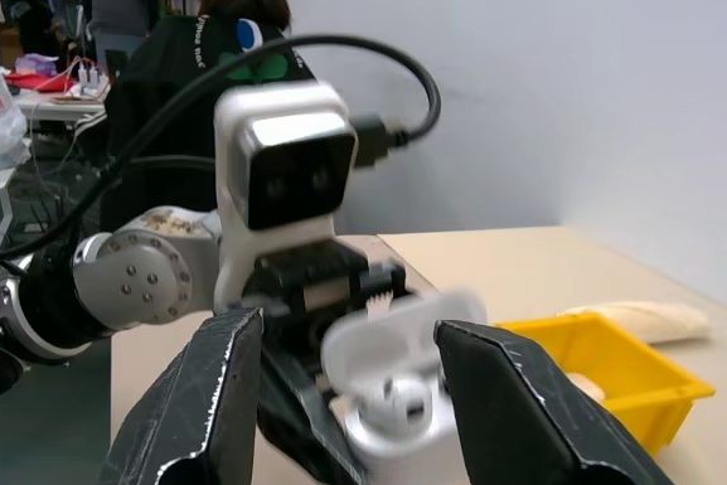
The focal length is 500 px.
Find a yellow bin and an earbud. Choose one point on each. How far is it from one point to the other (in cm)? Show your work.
Yellow bin: at (589, 338), depth ≈ 44.0 cm
Earbud: at (397, 407), depth ≈ 12.4 cm
Offset in the image plane ≈ 21.9 cm
Depth offset = 44.0 - 12.4 = 31.6 cm
Total distance = sqrt(offset in the image plane^2 + depth offset^2) = sqrt(21.9^2 + 31.6^2) = 38.4 cm
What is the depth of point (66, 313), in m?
0.28
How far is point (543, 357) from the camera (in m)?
0.07
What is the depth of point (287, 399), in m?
0.15
